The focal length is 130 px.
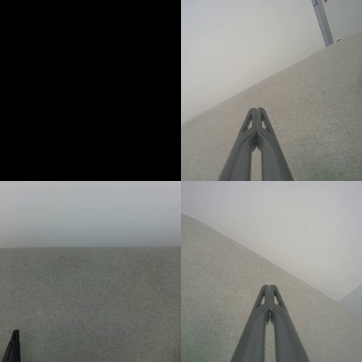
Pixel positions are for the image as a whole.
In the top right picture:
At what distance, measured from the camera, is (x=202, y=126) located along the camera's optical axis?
1.312 ft

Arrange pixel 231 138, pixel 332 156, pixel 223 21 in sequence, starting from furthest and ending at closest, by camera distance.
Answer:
pixel 223 21
pixel 231 138
pixel 332 156

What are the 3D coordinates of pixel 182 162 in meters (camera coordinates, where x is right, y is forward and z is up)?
(-0.225, 0.315, -0.184)

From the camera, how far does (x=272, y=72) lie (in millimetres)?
646

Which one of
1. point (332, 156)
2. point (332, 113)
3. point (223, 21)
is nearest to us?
point (332, 156)

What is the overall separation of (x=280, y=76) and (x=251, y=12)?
29.4 centimetres

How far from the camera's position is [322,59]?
378mm

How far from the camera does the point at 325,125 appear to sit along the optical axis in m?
0.223

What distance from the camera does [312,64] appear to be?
385 mm

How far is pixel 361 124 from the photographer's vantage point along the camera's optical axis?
0.659ft

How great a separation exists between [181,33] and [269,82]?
424 mm

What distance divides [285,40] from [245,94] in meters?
0.307

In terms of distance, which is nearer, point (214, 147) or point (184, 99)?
point (214, 147)

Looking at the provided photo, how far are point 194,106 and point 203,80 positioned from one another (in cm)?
17.0

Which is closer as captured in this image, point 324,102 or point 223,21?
point 324,102

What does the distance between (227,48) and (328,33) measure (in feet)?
1.485

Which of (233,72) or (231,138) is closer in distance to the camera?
(231,138)

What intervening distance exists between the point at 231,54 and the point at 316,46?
14.73 inches

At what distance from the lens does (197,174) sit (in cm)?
26.4

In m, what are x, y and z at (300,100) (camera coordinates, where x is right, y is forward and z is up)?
(0.059, 0.288, -0.021)

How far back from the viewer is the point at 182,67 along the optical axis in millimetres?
569

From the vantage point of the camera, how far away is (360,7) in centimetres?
59.5

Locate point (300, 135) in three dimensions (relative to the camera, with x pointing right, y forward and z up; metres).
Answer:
(0.046, 0.229, -0.074)
